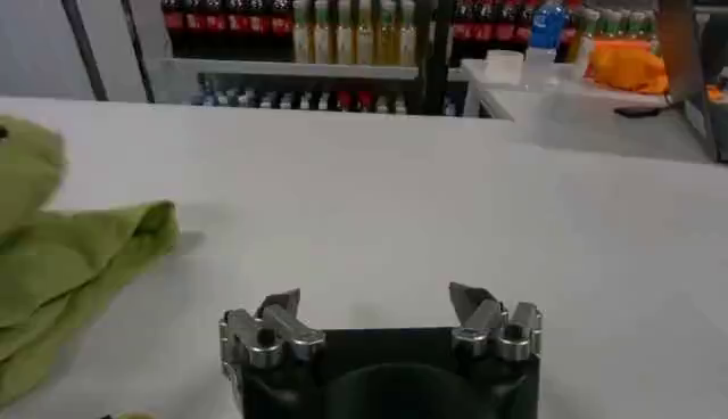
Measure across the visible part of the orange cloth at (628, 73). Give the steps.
Real size ≈ 10.2 cm
Opposite edges: (627, 89), (632, 48)
Size in pixels = √((632 − 627)² + (89 − 48)²) = 41 px
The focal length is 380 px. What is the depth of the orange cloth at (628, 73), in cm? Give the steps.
Distance = focal length × real size / size in pixels = 380 × 10.2 / 41 = 94.5 cm
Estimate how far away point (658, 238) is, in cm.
37.7
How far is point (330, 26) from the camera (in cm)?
125.2
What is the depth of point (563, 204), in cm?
42.9
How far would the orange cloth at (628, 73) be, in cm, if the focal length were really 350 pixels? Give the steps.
Distance = focal length × real size / size in pixels = 350 × 10.2 / 41 = 87.1 cm
